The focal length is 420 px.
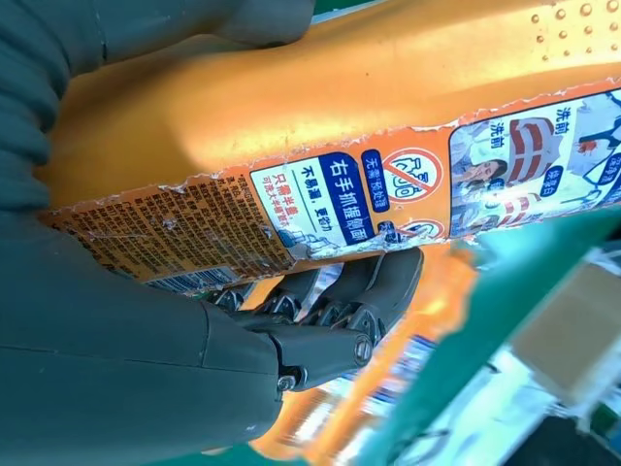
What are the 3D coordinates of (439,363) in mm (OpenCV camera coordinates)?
(179, 182, 569)

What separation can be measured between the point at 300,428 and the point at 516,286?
0.389 m

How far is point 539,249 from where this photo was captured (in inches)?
21.98

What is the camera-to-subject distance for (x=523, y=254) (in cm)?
54.4

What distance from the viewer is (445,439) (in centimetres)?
66.8

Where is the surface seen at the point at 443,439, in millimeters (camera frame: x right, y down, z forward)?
(219, 339, 667)

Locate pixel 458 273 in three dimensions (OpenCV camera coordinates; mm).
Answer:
(140, 38, 387)

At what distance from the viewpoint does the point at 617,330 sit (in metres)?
0.603

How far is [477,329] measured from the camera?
582mm

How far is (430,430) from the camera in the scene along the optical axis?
0.653 m

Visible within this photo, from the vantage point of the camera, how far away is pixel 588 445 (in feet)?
4.840

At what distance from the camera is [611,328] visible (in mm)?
609

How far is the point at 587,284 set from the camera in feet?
2.132
